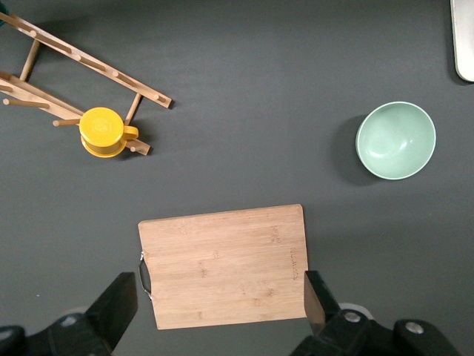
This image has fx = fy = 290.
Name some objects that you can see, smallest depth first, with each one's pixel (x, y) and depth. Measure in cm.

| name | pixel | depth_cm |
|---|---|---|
| yellow mug | [104, 133] | 46.1 |
| mint green bowl | [396, 140] | 53.6 |
| wooden cutting board | [246, 265] | 58.1 |

